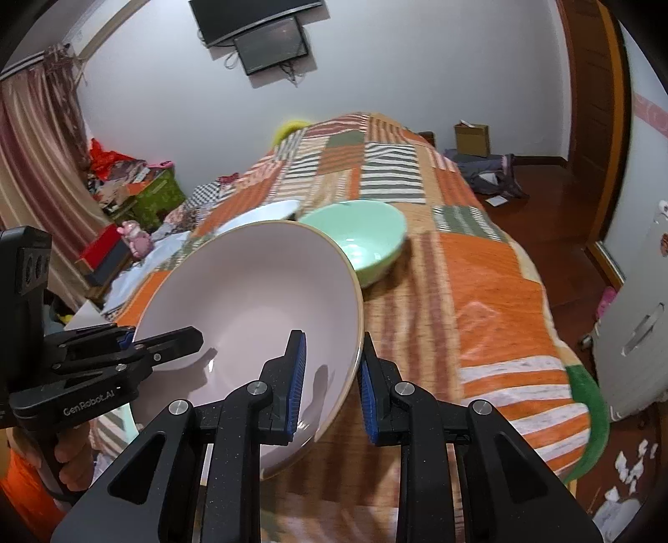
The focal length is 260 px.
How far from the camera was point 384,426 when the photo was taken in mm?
66

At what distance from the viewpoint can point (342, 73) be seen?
1172 millimetres

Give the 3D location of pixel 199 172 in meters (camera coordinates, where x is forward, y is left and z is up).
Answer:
(1.654, 0.948, 0.789)

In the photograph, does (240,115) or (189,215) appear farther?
(240,115)

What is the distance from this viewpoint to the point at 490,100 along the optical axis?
1.148 meters

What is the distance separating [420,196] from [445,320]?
312mm

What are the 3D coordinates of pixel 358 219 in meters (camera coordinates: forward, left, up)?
(0.328, -0.041, 0.075)

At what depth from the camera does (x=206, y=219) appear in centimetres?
56.9

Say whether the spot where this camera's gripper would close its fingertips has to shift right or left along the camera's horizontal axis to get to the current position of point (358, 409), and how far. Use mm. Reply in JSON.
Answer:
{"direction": "right", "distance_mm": 22}

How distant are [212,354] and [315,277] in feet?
0.312

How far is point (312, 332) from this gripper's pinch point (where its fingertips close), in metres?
0.022

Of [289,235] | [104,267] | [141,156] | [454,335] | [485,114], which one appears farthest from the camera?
[141,156]

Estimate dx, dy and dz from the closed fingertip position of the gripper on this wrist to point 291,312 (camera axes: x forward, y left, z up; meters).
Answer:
(0.035, 0.024, 0.014)

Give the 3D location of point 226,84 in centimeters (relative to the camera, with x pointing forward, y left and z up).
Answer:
(120.4, 63.5, 122.2)

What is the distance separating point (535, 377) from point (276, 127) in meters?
1.740

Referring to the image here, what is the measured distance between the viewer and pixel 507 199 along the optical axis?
1.214m

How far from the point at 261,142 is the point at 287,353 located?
5.733 ft

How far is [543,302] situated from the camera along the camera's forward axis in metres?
0.176

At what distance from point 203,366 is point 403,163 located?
52.2cm

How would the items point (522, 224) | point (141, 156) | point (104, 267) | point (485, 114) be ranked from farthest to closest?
1. point (141, 156)
2. point (485, 114)
3. point (522, 224)
4. point (104, 267)

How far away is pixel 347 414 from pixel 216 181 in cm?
121.0

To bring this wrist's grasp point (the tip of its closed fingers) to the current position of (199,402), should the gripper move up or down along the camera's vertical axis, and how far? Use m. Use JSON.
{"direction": "down", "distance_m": 0.044}

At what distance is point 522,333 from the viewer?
158 millimetres

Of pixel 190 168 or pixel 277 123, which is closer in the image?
pixel 277 123

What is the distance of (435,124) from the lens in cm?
135.4

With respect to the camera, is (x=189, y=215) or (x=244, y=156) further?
(x=244, y=156)

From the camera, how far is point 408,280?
0.818ft
